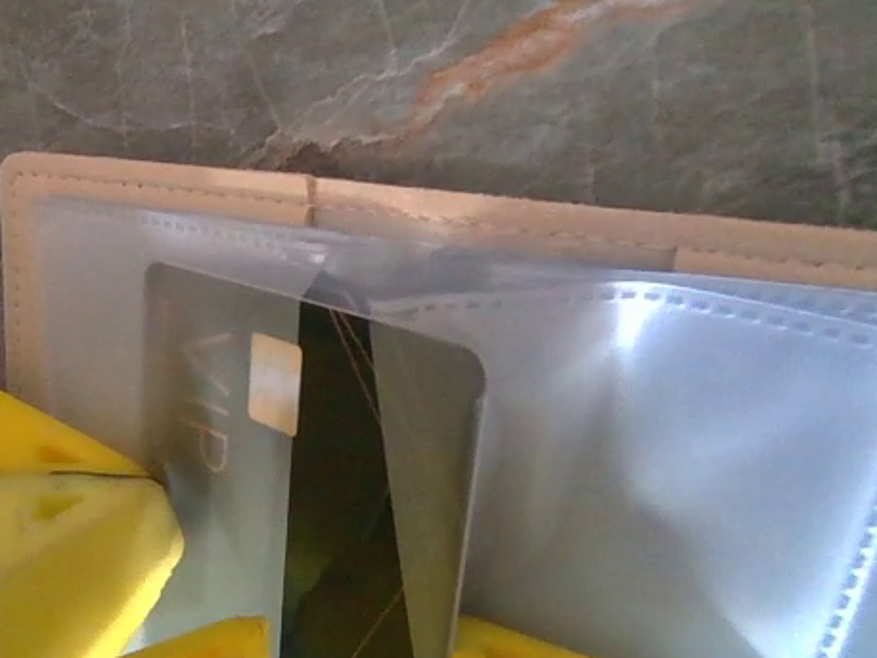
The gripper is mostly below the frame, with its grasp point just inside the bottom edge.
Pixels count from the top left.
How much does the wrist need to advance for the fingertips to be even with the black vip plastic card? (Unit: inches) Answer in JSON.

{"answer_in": 0.2}

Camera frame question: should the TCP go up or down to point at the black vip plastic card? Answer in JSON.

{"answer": "up"}

